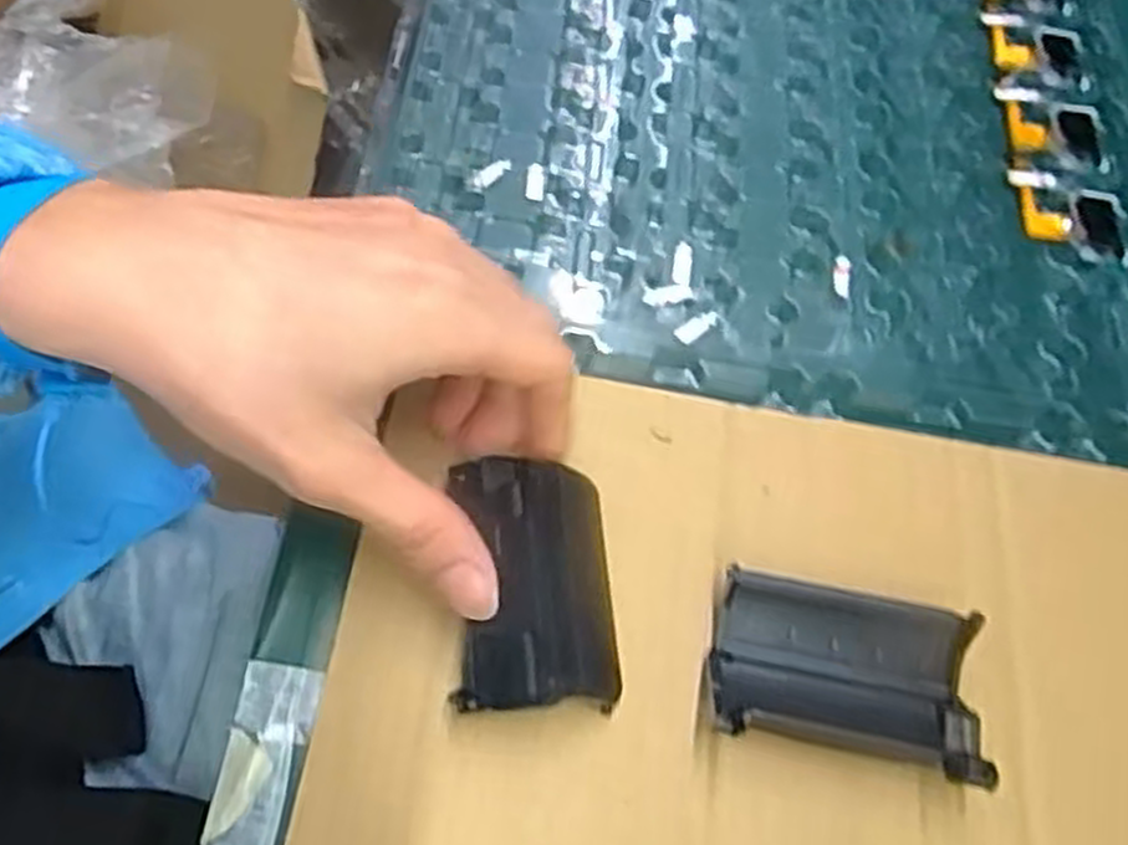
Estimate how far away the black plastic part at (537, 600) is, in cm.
27.7
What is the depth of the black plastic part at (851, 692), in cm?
27.5
